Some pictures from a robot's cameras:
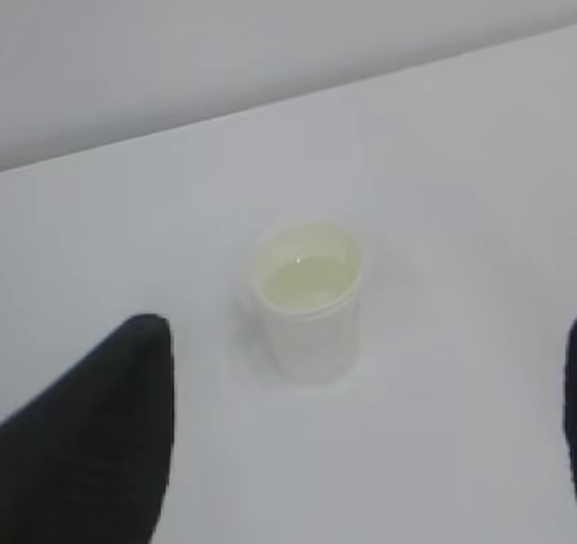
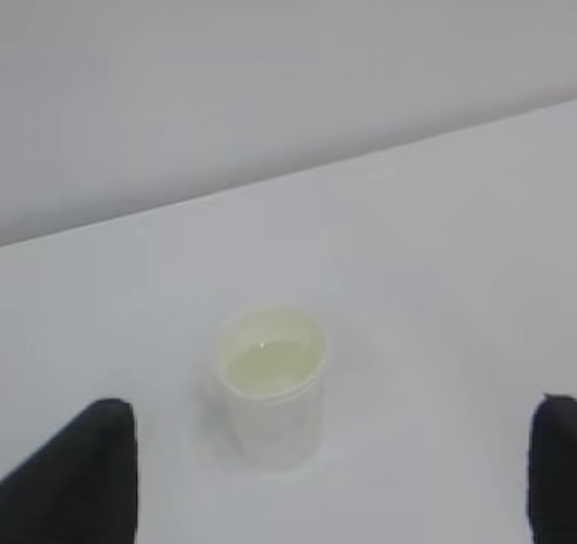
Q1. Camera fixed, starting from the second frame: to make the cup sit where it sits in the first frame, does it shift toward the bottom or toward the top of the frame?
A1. toward the top

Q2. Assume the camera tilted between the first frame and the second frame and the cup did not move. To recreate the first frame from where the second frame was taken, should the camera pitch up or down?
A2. down

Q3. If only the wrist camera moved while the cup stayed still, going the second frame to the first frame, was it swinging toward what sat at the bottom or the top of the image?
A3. the bottom

